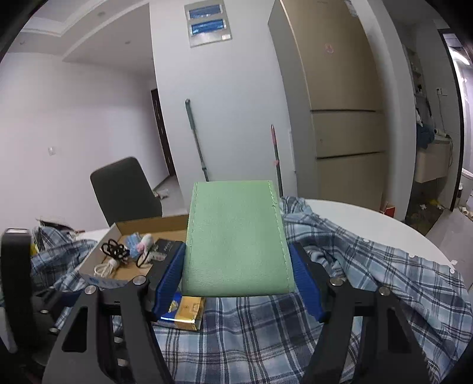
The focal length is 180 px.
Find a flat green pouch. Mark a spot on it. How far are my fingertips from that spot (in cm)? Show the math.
Where the fingertips would meet: pixel (237, 247), depth ≈ 12.9 cm
Flat green pouch: pixel (236, 239), depth ≈ 12.2 cm
Forward = object depth − fingertip depth = 12.2 − 12.9 = -0.7 cm
Right of the fingertips ≈ 0.0 cm
Down from the fingertips ≈ -0.8 cm
Total distance = √(forward² + right² + down²) = √((-0.7)² + 0.0² + (-0.8)²) = 1.1 cm
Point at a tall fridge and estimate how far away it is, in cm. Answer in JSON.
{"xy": [340, 103], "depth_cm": 74.4}
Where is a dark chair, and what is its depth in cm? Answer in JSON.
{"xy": [124, 189], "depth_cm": 99.3}
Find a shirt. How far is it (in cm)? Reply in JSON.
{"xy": [369, 280], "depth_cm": 16.1}
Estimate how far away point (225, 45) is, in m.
1.030
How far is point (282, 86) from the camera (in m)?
1.159
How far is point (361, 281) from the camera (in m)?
0.168
